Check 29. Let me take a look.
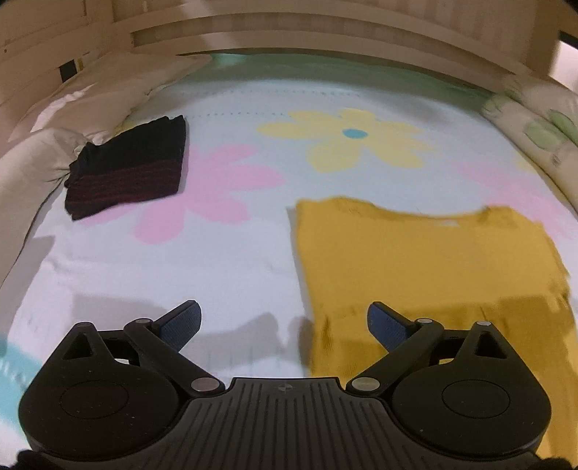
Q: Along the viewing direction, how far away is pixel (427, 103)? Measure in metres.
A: 0.60
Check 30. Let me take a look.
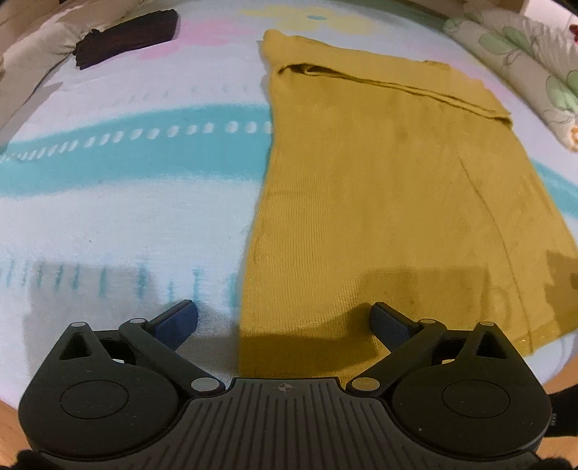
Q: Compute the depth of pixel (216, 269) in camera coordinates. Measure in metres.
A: 0.15
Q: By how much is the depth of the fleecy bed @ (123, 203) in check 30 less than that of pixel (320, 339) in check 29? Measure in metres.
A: 0.04
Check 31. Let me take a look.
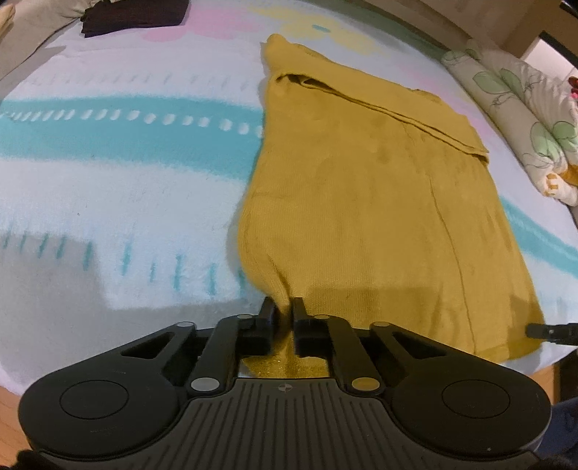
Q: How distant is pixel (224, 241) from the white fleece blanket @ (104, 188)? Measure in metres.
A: 0.09
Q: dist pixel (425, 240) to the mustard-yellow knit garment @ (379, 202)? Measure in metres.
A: 0.05
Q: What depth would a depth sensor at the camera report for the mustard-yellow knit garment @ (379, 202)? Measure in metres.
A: 0.22
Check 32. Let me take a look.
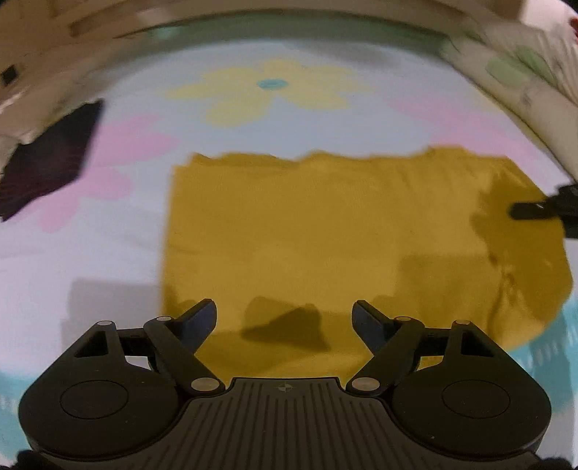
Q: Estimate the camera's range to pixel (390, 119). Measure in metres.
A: 0.33
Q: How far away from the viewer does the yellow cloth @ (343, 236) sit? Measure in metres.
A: 0.21
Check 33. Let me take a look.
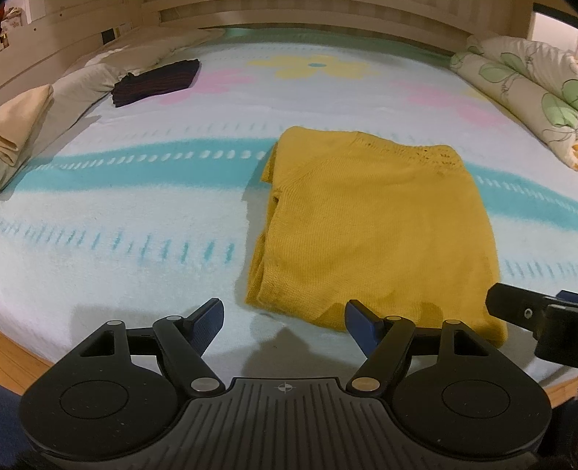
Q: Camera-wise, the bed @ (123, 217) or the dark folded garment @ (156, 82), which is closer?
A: bed
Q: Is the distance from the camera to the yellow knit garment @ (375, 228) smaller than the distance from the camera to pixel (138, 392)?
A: No
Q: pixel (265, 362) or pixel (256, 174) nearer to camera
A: pixel (265, 362)
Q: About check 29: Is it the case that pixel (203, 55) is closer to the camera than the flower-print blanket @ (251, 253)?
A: No
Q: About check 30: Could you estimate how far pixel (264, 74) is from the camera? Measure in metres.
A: 0.26
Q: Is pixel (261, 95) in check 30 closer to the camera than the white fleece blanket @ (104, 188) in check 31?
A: No
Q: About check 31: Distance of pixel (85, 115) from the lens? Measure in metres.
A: 0.17
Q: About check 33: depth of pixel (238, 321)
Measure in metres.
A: 0.17
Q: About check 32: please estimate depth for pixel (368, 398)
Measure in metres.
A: 0.05
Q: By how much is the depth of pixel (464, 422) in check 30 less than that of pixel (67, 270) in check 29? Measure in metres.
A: 0.20
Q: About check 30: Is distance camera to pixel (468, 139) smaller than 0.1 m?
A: No
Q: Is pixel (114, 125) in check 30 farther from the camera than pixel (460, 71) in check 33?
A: No
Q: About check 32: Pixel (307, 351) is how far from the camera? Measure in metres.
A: 0.16
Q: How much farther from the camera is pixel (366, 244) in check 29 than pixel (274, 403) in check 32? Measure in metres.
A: 0.21
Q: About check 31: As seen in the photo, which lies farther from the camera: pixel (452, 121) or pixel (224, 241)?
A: pixel (452, 121)
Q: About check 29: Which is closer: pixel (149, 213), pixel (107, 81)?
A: pixel (149, 213)
